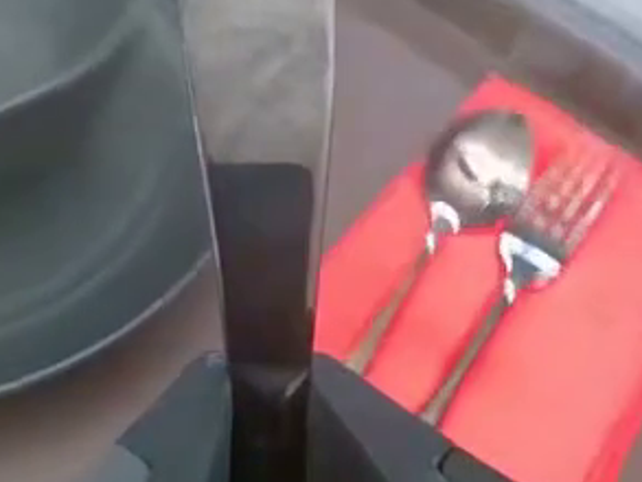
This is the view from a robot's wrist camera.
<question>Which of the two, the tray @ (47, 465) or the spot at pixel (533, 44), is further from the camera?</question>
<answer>spot at pixel (533, 44)</answer>
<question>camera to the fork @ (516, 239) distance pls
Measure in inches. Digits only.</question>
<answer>11.6</answer>
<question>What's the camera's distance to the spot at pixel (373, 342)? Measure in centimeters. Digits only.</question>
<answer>25.4</answer>
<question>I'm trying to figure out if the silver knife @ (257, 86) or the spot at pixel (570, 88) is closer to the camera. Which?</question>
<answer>silver knife @ (257, 86)</answer>
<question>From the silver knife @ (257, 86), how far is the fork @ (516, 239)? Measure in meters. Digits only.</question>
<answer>0.230</answer>
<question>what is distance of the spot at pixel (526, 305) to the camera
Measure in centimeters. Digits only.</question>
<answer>27.8</answer>
